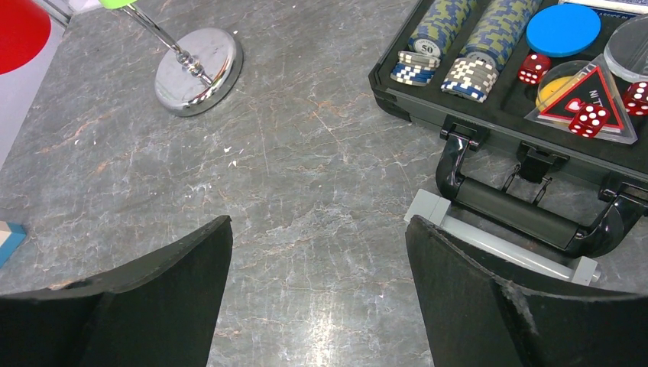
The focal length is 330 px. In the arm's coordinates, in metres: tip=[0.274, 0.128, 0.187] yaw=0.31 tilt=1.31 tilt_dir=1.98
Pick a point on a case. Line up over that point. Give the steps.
Case: pixel (606, 164)
Where the gripper would land: (387, 273)
Error right in the picture ~ 0.166 m
Error up in the picture ~ 0.060 m
Picture right, in the arm's axes = (cos(yaw), sin(yaw)) = (cos(0.31), sin(0.31)) = (0.952, 0.305)
Picture up, in the arm's axes = (-sin(yaw), cos(yaw)) = (-0.305, 0.952)
Move = error right * picture right + error up * picture up = 0.166 * (0.952, 0.305) + 0.060 * (-0.305, 0.952) = (0.140, 0.108) m
New position = tip + move = (0.274, 0.128) + (0.140, 0.108) = (0.414, 0.236) m
Length of the move = sqrt(0.140**2 + 0.108**2) = 0.177 m
Lined up before the move (within 0.02 m)? 0.177 >= 0.02, so no
